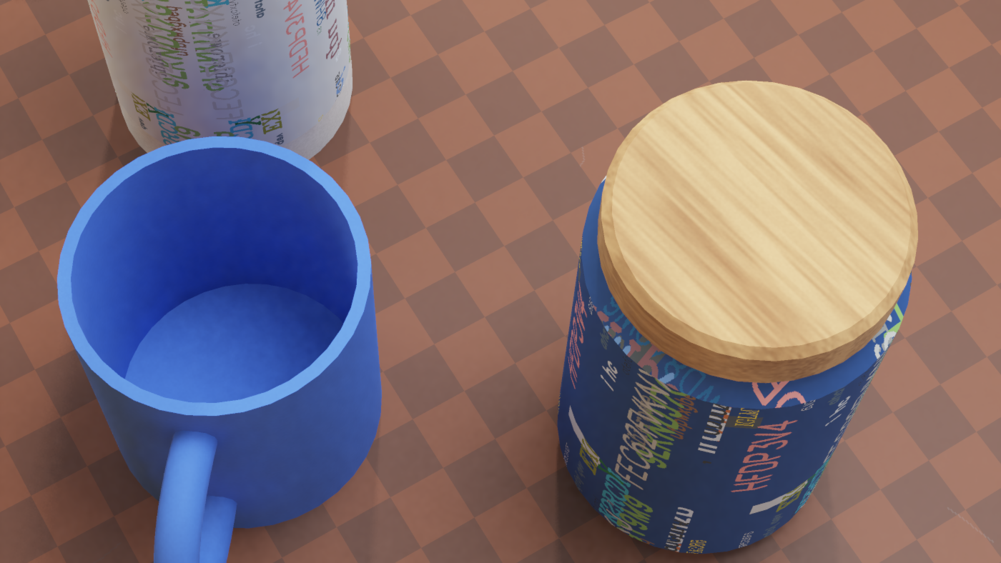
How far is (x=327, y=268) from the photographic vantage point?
0.466m

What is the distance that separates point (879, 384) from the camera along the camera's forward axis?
0.490 m

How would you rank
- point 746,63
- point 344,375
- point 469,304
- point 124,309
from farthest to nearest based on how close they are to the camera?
point 746,63 > point 469,304 > point 124,309 > point 344,375

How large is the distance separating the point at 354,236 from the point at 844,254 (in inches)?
4.48

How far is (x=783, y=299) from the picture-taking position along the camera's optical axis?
364 millimetres

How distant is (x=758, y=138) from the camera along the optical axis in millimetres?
380

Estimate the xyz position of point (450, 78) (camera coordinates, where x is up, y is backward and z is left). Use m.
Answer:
(0.058, -0.528, 0.014)

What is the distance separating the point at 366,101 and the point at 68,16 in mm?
91

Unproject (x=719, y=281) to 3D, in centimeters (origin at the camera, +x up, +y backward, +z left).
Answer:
(0.0, -36.6, -4.3)

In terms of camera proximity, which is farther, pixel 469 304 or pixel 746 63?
pixel 746 63

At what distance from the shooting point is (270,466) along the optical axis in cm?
43.3

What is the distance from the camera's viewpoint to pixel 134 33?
0.451 metres

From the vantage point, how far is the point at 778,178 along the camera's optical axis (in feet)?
1.235

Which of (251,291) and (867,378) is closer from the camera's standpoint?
(867,378)

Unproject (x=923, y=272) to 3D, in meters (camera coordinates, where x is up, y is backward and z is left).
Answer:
(0.002, -0.505, -0.115)

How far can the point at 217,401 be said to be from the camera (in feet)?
1.571

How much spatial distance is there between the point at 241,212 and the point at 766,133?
0.142 meters

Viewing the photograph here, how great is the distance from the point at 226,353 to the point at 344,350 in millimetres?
84

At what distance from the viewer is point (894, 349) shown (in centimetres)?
49.5

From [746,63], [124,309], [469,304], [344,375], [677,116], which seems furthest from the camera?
[746,63]

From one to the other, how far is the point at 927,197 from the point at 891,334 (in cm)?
14.2

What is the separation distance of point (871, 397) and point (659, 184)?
0.460 ft

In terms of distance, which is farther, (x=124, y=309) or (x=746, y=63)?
(x=746, y=63)
